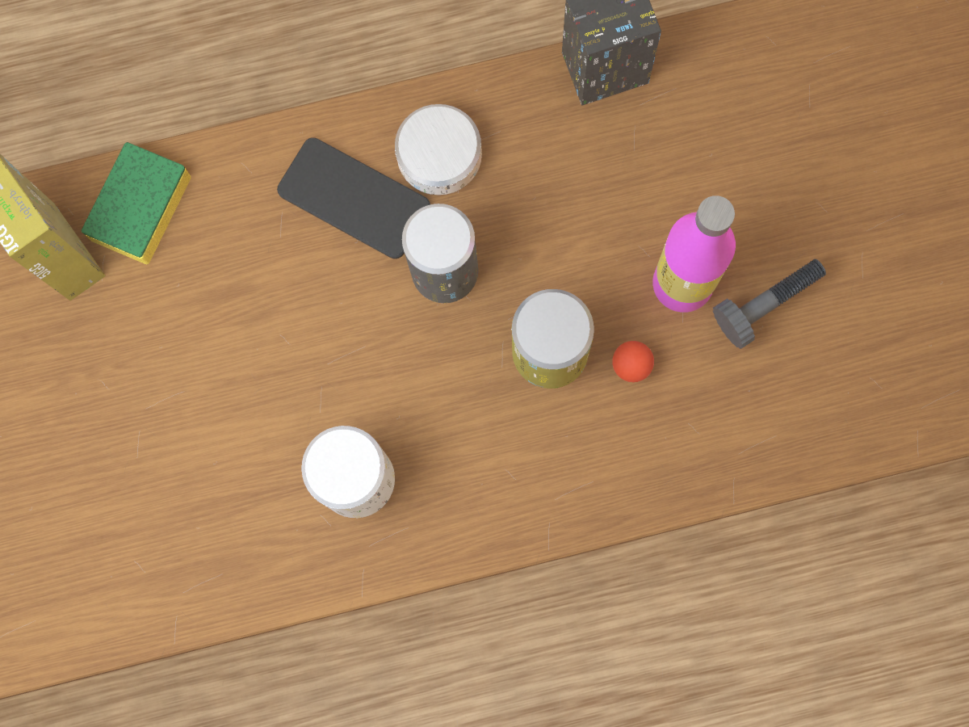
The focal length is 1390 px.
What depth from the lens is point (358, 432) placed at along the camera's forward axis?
123.0 cm

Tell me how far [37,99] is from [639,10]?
50.48 inches

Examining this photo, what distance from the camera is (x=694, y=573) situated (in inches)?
81.06

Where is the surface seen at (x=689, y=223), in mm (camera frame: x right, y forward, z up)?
(176, 1193, 121)

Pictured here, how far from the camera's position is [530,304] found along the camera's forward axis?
1248 mm

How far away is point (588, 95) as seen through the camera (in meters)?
1.376

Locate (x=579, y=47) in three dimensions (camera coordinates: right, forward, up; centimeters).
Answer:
(8.9, 130.2, 29.7)

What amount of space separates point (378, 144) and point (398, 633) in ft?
2.967

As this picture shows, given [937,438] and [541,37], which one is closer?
[937,438]

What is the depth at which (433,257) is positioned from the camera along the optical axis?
1.246 m

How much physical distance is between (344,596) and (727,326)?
44.6 centimetres

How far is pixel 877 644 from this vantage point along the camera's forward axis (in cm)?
203.3

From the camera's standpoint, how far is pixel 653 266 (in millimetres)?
1365

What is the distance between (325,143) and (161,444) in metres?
0.340

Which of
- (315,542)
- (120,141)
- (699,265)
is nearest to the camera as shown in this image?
(699,265)

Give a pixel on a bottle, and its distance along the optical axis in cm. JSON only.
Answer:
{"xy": [695, 256], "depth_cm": 119.6}

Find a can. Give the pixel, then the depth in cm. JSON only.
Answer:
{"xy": [441, 253], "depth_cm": 124.6}

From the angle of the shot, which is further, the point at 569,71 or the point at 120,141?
the point at 120,141

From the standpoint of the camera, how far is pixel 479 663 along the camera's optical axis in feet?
6.700
